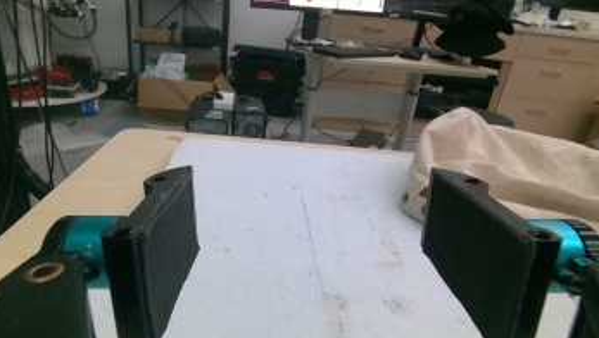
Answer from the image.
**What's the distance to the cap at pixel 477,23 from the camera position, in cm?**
161.2

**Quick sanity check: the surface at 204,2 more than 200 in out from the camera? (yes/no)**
no

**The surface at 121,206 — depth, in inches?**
12.2

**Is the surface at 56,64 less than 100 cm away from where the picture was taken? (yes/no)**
no

